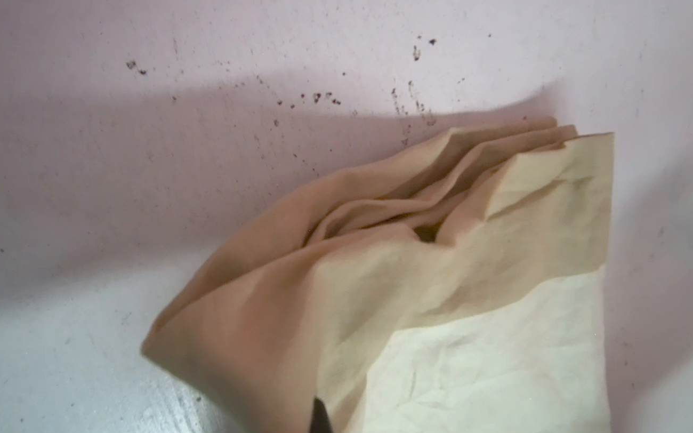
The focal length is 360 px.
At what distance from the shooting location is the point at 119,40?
102 millimetres

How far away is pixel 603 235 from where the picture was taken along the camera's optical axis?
0.663 ft

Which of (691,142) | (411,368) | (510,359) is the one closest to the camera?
(411,368)

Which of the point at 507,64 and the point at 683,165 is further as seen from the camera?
the point at 683,165

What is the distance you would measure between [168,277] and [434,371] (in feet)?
0.416

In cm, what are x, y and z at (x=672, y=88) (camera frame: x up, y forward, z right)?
(6.8, 23.3, 18.1)

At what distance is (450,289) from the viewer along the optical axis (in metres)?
0.168

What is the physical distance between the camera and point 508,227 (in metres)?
0.171

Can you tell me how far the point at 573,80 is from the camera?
0.641 ft

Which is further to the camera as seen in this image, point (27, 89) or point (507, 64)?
point (507, 64)

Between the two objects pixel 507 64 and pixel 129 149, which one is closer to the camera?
pixel 129 149

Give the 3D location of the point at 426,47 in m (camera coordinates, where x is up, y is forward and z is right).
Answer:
(0.065, 0.153, 0.031)

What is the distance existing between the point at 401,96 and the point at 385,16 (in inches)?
1.15

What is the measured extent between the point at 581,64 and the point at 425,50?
93 mm

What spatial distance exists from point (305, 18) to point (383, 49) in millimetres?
33

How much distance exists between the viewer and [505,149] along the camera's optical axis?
6.72 inches

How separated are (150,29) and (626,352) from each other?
31.0cm

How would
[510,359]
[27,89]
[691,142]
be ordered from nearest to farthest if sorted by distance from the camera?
[27,89], [510,359], [691,142]

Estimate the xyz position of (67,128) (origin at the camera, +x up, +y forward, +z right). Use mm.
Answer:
(26, 99, -87)

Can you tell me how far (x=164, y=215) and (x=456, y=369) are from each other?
0.147 meters

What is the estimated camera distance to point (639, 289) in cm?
25.0

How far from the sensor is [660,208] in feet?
0.807

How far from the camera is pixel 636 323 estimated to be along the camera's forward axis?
0.836 feet
